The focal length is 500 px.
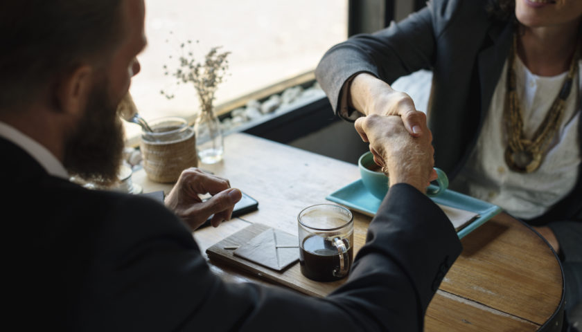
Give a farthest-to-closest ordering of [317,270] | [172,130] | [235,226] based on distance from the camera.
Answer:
[172,130] > [235,226] > [317,270]

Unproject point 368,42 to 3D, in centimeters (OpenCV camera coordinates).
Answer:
(25, -41, 166)

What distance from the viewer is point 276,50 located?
265 centimetres

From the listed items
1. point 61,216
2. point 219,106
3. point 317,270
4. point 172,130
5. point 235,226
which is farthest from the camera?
point 219,106

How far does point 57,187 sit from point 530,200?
1.55 m

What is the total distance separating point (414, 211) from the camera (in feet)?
2.54

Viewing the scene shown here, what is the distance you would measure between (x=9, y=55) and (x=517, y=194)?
1.59m

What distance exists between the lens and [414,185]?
85 centimetres

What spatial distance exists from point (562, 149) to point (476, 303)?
0.92m

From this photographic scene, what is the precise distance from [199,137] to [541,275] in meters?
1.04

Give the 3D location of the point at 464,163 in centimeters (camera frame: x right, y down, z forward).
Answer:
(59, -1, 171)

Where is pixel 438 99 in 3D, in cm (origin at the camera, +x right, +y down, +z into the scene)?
(50, -23, 172)

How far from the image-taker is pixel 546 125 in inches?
64.4

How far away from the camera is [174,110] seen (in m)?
2.20

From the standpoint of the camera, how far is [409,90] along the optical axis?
6.92 feet

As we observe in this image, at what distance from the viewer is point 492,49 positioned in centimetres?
164

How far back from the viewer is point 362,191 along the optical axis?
4.29ft

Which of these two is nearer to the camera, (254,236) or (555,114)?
(254,236)

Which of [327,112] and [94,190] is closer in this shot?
[94,190]

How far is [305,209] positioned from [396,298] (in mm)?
356

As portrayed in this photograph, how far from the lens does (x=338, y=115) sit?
1562mm

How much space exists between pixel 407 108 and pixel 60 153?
0.73 metres

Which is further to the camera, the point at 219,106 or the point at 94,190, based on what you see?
the point at 219,106
